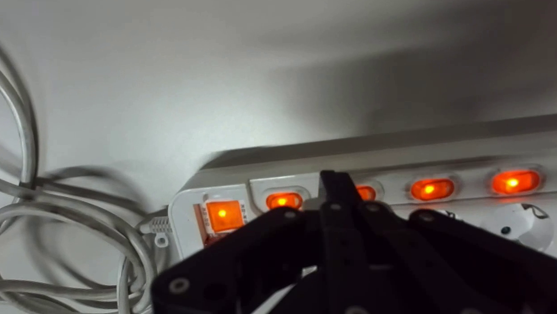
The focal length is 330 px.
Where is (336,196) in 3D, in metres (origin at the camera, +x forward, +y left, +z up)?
(0.140, -0.025, -0.017)

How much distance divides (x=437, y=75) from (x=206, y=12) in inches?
5.72

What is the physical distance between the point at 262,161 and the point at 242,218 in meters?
0.04

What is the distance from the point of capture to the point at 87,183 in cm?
25.5

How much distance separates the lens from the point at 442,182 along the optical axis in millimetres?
181

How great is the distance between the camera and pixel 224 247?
10.0 centimetres

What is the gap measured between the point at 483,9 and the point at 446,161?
3.44 inches

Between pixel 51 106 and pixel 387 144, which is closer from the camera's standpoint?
pixel 387 144

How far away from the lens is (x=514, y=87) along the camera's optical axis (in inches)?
7.70

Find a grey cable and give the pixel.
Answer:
(28, 147)

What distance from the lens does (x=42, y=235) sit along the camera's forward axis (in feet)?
0.90

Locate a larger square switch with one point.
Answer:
[224, 215]

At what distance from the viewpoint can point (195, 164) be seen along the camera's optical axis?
238 mm

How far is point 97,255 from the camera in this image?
0.28 metres

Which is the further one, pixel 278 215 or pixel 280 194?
pixel 280 194

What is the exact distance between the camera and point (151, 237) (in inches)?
10.13

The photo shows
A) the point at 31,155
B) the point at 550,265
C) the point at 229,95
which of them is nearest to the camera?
the point at 550,265

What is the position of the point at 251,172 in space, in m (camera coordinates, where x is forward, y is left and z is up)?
(0.207, 0.017, -0.010)

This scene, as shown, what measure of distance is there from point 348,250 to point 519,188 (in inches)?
5.38
